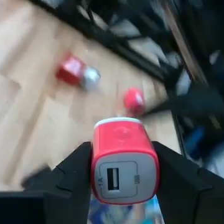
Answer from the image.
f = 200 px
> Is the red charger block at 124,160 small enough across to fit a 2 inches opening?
Yep
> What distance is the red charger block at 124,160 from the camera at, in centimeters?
Looking through the camera, the red charger block at 124,160 is about 8.1 centimeters away.
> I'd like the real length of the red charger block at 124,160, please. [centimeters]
From one end to the other, the red charger block at 124,160 is roughly 4.4 centimeters.
